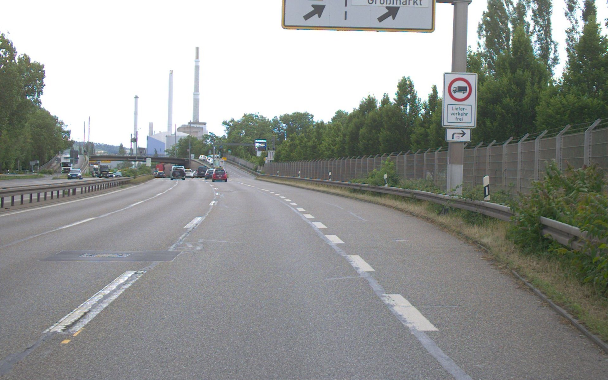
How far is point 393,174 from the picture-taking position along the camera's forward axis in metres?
51.0

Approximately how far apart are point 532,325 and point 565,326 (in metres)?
0.32

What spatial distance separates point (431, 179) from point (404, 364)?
3292cm

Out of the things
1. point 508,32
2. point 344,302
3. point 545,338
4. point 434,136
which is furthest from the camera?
point 508,32

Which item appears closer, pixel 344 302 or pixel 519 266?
pixel 344 302

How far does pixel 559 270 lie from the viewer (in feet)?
48.6

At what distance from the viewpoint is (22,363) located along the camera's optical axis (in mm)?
8418

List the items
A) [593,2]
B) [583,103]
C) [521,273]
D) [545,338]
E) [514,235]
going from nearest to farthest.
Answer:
[545,338]
[521,273]
[514,235]
[583,103]
[593,2]

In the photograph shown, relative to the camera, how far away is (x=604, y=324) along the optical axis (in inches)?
378

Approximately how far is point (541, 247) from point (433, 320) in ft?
20.2

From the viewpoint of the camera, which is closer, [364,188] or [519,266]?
[519,266]

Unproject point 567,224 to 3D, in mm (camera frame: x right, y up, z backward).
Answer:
(3796, -543, -15491)

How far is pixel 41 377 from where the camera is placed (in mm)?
7959

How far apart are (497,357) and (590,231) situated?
3.77 meters

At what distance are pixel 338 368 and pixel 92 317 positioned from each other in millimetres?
3781

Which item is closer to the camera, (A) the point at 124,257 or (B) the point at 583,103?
(A) the point at 124,257

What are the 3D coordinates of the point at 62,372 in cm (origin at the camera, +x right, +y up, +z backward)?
(-178, -138, -807)

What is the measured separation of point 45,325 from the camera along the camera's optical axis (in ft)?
34.4

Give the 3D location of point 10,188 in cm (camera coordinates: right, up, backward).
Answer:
(-1171, -9, -4366)

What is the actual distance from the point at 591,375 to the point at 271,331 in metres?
3.21

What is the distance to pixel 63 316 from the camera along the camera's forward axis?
1112 centimetres

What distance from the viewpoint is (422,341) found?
967 cm

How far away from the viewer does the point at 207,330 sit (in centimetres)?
1025
